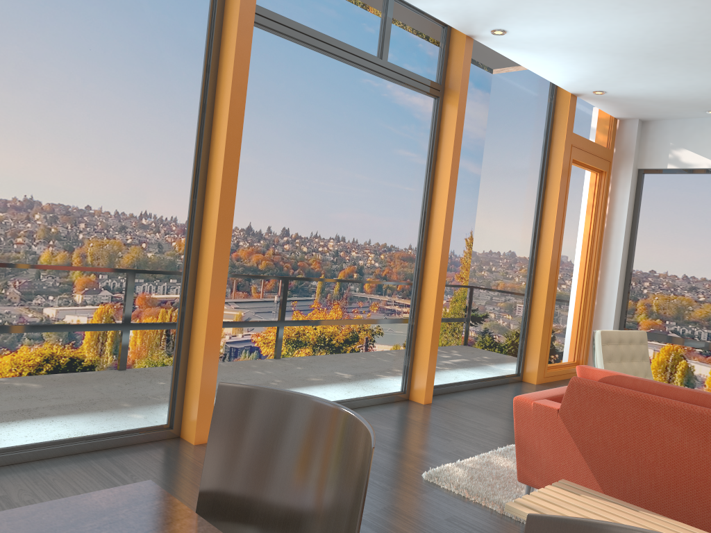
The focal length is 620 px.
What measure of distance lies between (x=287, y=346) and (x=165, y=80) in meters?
1.94

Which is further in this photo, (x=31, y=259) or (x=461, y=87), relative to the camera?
(x=461, y=87)

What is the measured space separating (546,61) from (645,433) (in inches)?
156

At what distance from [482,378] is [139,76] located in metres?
4.37

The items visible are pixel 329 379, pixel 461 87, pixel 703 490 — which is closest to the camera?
pixel 703 490

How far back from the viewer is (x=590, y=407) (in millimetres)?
2800

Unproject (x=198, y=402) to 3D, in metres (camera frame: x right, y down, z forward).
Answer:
(-0.93, 0.84, 3.68)

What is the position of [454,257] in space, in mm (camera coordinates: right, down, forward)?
(915, -31, 5697)

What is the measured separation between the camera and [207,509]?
137 centimetres

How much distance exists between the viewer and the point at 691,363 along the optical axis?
6974 millimetres

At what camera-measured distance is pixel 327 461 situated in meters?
1.27

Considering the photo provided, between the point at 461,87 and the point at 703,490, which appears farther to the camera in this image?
the point at 461,87

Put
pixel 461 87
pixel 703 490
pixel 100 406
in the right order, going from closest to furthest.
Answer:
pixel 703 490 → pixel 100 406 → pixel 461 87

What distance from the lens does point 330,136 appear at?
4.46 metres

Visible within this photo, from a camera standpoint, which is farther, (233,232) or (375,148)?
(375,148)

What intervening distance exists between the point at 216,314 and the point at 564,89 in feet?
15.1

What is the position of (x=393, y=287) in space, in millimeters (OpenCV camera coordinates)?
(315, 221, 5127)

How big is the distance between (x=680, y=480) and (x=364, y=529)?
54.3 inches

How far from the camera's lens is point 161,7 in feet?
11.4

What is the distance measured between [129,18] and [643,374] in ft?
15.2

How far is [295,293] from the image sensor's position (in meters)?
4.38

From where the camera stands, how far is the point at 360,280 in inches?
191

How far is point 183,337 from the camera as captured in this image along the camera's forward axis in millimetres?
3743
